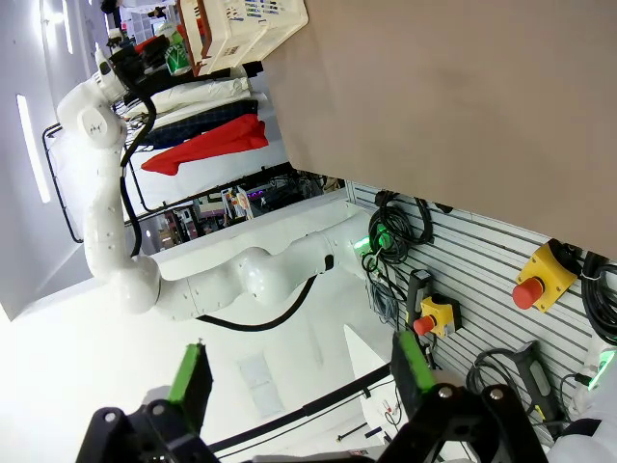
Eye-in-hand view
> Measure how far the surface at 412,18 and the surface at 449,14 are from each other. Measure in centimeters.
~6.8 cm
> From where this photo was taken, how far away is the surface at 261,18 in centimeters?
~56.8 cm
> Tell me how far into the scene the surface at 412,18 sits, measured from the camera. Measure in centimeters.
~36.5 cm
